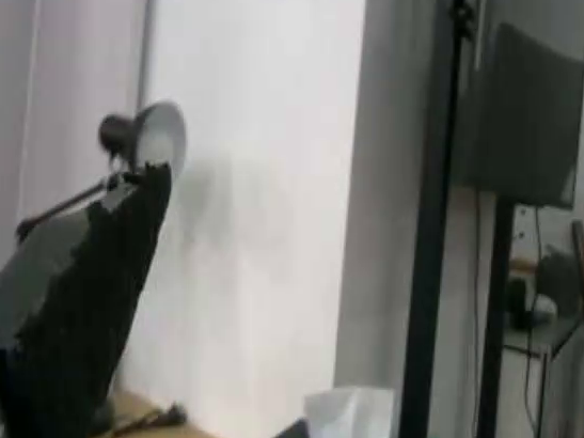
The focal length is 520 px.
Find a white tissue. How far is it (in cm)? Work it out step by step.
Location: (346, 419)
Endpoints: (307, 426), (390, 430)
Apparent size = sqrt((390 - 307)^2 + (430 - 426)^2) = 83 px
Real size ≈ 11.9 cm
Distance = focal length * real size / apparent size = 520 * 11.9 / 83 = 74.6 cm
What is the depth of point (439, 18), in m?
0.870
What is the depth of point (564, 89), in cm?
121.8
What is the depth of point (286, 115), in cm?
92.5
